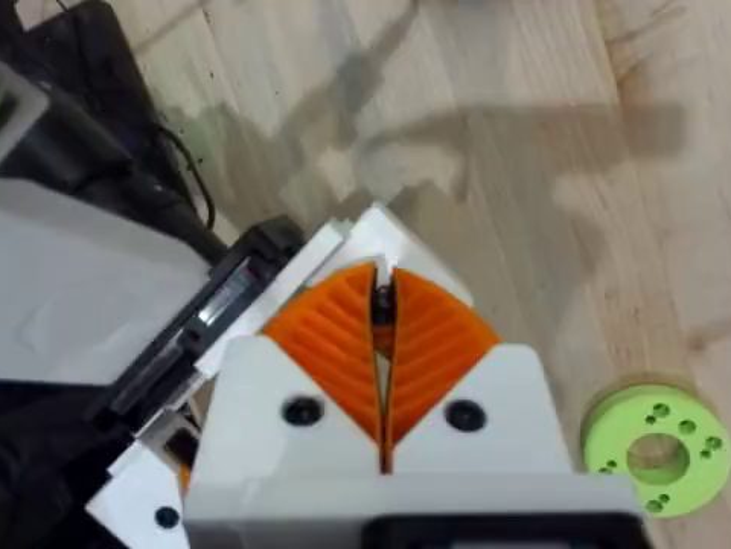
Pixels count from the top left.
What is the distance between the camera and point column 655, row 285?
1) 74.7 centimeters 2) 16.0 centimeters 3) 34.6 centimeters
3) 34.6 centimeters
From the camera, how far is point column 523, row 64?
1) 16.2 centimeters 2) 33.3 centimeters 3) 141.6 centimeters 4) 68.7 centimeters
2) 33.3 centimeters
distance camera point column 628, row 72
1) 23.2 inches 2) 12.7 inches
2) 12.7 inches
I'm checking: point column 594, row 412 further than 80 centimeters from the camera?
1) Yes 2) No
2) No
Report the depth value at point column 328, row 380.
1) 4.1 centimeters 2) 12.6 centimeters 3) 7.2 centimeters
2) 12.6 centimeters
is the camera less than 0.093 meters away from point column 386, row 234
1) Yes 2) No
2) No
